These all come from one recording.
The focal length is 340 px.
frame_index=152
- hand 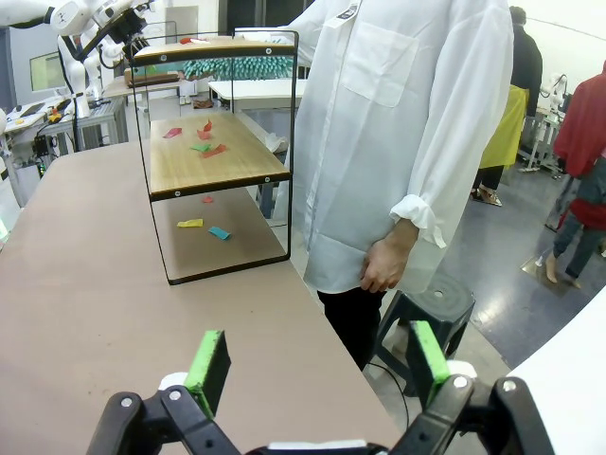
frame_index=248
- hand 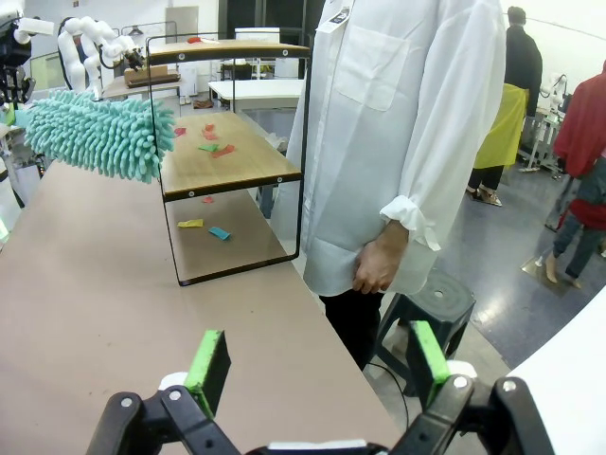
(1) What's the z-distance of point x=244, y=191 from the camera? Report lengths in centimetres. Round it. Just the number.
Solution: 79
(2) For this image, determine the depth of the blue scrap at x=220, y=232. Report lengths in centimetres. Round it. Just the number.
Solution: 64
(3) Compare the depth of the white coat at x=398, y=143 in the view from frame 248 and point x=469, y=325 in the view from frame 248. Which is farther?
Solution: point x=469, y=325 in the view from frame 248
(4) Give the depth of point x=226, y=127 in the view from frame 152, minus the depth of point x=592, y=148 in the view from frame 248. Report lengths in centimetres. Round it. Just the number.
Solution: -68
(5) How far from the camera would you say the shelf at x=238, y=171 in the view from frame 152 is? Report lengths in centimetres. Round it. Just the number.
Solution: 49
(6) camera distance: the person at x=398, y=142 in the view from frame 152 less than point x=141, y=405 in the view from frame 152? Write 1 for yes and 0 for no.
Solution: 0
